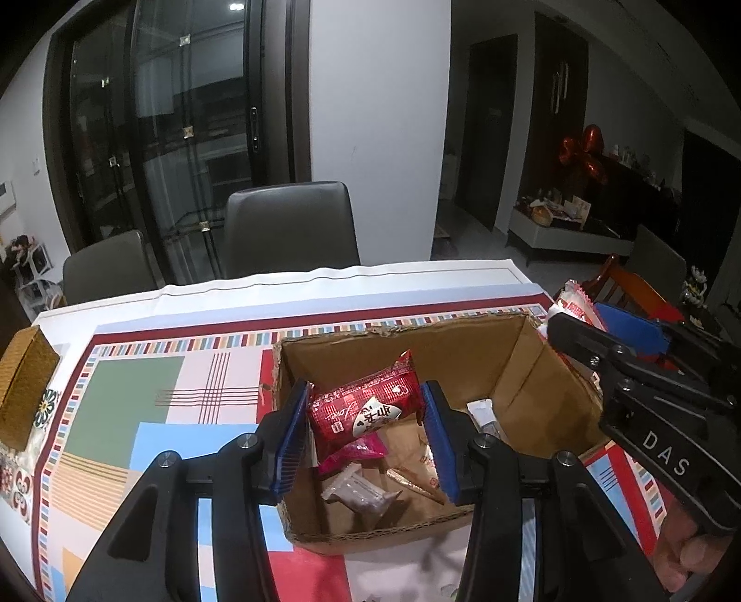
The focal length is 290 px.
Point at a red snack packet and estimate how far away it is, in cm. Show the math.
Location: (353, 410)
Endpoints: (311, 426), (419, 385)
Size in pixels = √((419 − 311)² + (426 − 385)²) = 116 px
Physical size ≈ 4.5 cm
Distance = focal length × physical size / size in pixels = 290 × 4.5 / 116 = 11.2 cm
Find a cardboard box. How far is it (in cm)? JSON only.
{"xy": [546, 408], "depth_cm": 22.1}
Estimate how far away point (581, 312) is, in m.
0.121
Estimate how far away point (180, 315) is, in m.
0.456
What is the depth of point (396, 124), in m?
1.005
